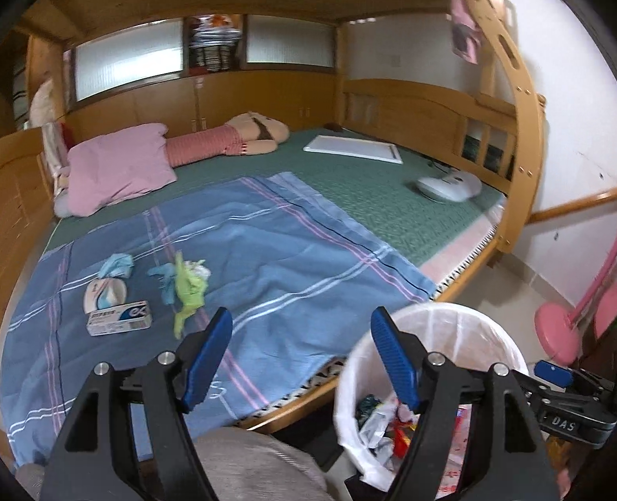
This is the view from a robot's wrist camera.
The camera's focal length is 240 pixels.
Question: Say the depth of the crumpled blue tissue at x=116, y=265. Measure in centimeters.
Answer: Roughly 38.5 cm

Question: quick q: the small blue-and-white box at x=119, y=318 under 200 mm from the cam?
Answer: No

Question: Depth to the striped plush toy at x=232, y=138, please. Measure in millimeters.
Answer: Roughly 1087 mm

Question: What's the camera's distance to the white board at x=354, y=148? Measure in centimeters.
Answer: Roughly 122.2 cm

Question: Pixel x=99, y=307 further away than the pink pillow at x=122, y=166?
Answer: No

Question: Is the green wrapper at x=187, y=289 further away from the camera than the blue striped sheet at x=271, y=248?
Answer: No

